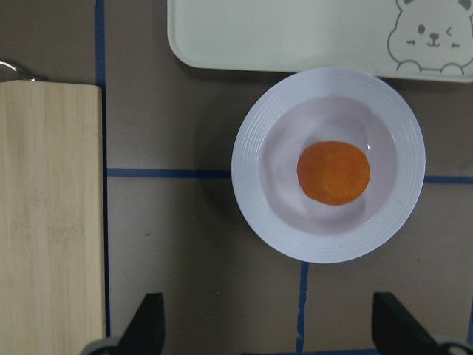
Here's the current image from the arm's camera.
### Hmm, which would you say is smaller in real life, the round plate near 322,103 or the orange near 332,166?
The orange

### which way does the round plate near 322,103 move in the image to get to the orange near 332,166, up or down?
Down

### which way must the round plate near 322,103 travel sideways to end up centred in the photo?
Left

